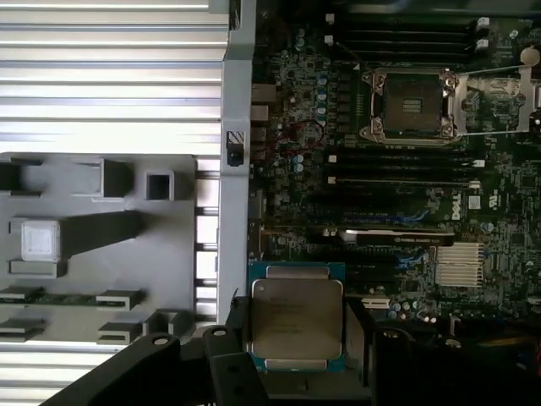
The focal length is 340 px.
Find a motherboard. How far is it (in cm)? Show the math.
Pixel: (395, 147)
Opposite edges: (394, 318), (397, 17)
Size in pixels = √((397 - 394)² + (318 - 17)²) = 301 px
Physical size ≈ 30.3 cm
Distance from the camera = focal length · physical size / size in pixels = 340 · 30.3 / 301 = 34.2 cm
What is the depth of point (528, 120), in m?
0.301
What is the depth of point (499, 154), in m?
0.335
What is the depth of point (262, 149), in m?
0.327
